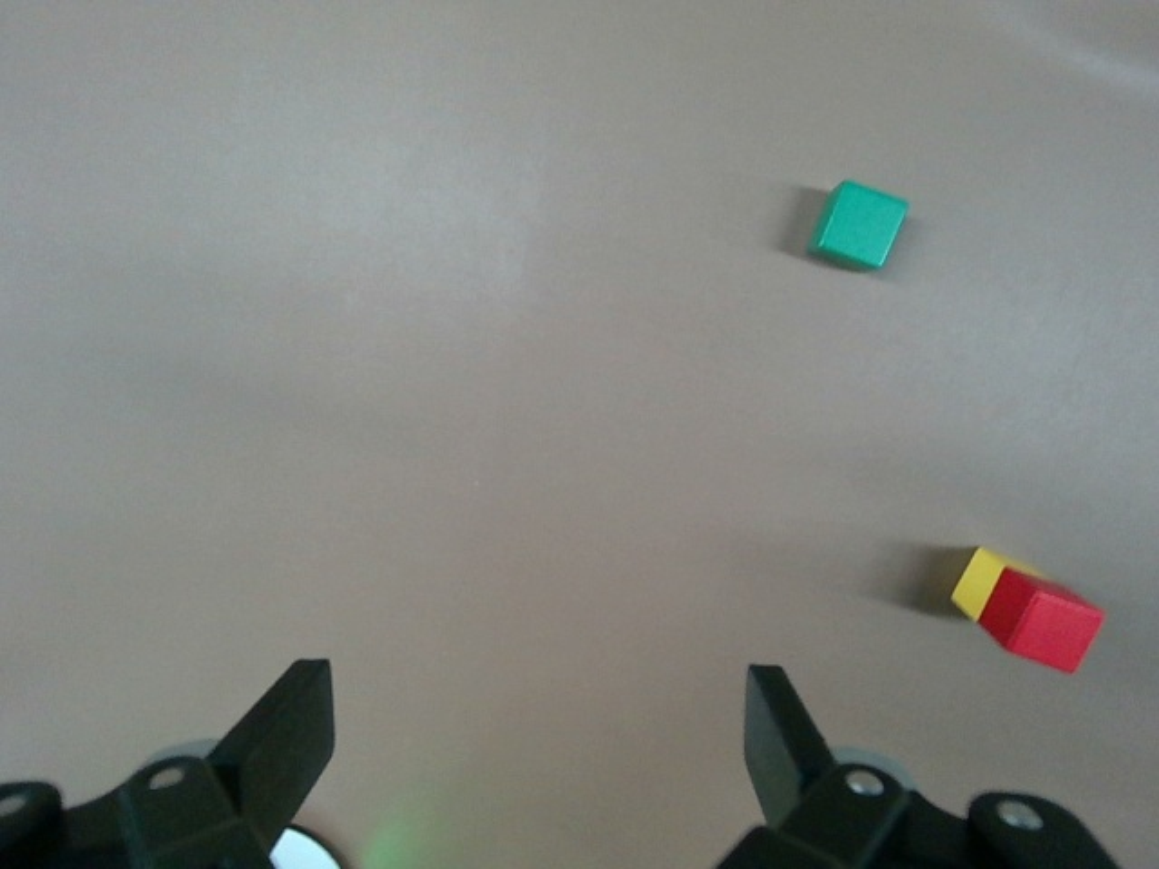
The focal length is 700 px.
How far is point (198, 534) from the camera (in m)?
0.652
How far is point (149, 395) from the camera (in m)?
0.633
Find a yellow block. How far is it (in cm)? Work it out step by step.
Pixel: (980, 578)
Edges: (952, 601), (1012, 560)
Size in the image = √((1012 - 952)² + (601 - 560)²) = 73 px
Real size ≈ 6.0 cm
Distance = focal length · real size / size in the image = 700 · 6.0 / 73 = 57.5 cm
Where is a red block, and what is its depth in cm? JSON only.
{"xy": [1036, 616], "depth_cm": 47.9}
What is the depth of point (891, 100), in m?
0.522
